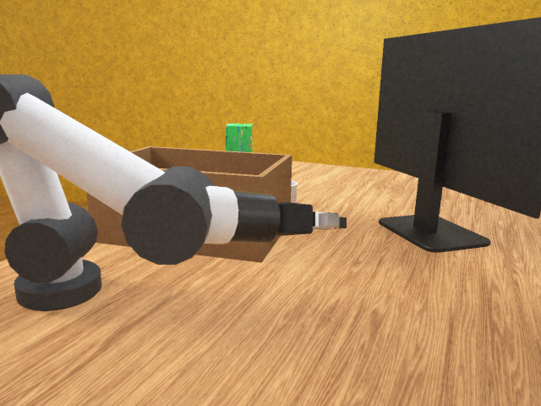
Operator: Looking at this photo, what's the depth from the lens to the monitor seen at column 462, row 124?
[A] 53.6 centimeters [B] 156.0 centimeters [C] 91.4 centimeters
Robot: C
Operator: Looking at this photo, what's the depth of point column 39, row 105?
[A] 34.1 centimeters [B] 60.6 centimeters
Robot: B
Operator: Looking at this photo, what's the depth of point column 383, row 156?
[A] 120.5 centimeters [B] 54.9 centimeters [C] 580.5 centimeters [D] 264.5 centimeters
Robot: A
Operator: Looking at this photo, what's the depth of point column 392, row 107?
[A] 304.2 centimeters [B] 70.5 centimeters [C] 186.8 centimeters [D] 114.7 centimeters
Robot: D
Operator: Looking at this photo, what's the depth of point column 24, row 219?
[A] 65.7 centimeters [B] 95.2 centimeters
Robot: A
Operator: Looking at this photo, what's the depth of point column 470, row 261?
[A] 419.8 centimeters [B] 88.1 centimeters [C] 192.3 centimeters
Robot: B
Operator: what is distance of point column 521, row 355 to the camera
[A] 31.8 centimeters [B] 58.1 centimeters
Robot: B
